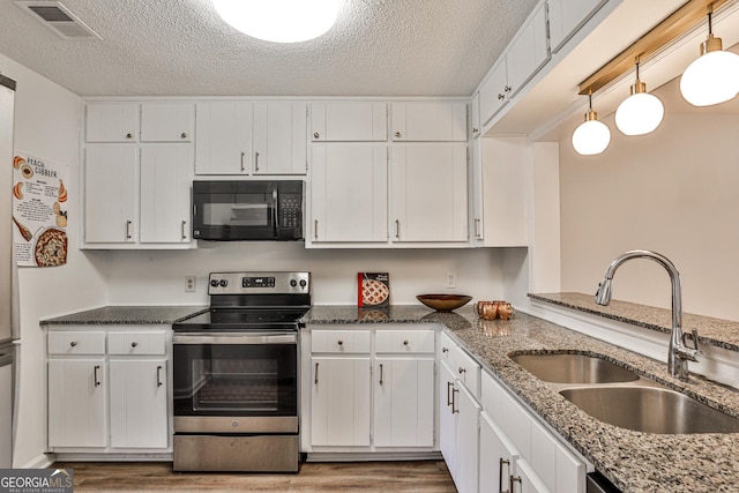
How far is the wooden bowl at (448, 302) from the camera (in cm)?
266.6
